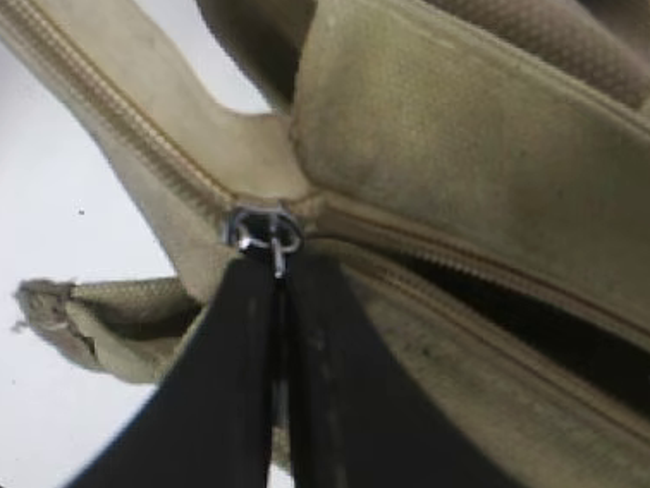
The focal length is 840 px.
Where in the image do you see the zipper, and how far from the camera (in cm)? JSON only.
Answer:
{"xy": [262, 232], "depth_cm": 11.8}

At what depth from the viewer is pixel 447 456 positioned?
0.076 metres

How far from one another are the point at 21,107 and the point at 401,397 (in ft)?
1.205

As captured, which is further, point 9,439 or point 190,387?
point 9,439

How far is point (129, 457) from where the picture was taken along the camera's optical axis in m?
0.075

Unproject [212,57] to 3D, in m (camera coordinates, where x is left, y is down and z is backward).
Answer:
(0.050, -0.083, -0.369)

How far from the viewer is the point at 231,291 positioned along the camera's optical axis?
0.107 meters

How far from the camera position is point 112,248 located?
0.399 m

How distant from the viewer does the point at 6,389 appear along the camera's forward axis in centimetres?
43.2

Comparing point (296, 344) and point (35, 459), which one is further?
point (35, 459)

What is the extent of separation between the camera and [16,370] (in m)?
0.428

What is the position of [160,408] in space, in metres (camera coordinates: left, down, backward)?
(0.016, 0.016, -0.083)

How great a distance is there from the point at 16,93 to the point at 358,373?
0.364 m

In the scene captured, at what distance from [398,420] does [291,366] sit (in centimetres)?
2.9

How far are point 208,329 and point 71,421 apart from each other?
34.9cm

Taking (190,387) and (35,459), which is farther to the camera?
(35,459)

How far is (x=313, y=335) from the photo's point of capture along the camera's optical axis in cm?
9.6

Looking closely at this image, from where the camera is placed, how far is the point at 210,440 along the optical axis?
78 mm
